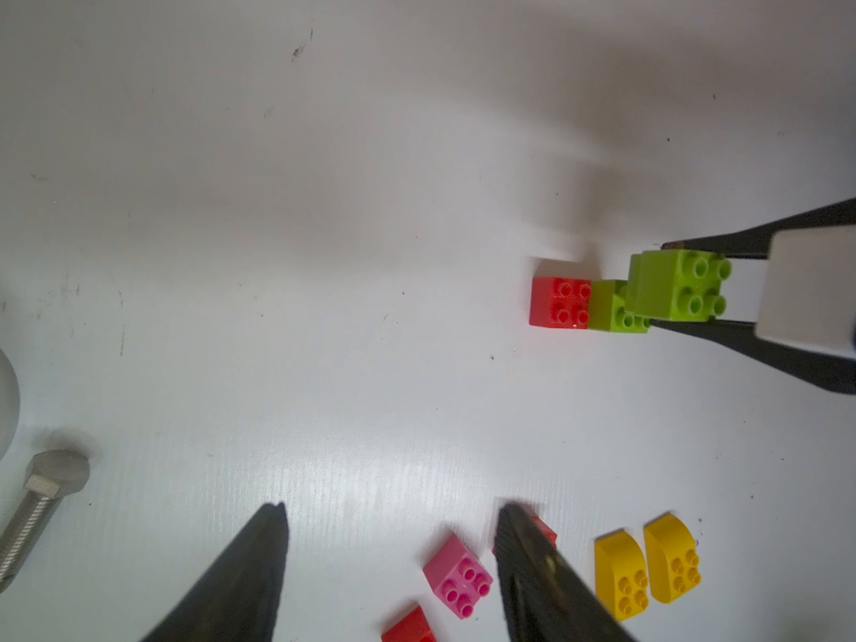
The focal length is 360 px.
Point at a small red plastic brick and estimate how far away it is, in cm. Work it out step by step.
Pixel: (560, 303)
Edges: (530, 301), (589, 305)
Size in the image = √((589 - 530)² + (305 - 301)²) = 59 px
Real size ≈ 3.9 cm
Depth = focal length × real size / size in the image = 360 × 3.9 / 59 = 23.8 cm
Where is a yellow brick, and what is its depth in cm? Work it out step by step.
Pixel: (620, 562)
Edges: (596, 577), (646, 574)
Size in the image = √((646 - 596)² + (577 - 574)²) = 50 px
Real size ≈ 3.7 cm
Depth = focal length × real size / size in the image = 360 × 3.7 / 50 = 26.6 cm
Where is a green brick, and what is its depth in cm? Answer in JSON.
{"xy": [674, 288], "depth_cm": 19.6}
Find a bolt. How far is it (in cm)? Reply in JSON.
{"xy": [59, 469], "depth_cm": 16.9}
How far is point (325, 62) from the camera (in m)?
0.204
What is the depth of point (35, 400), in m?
0.176
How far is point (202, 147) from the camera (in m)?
0.189
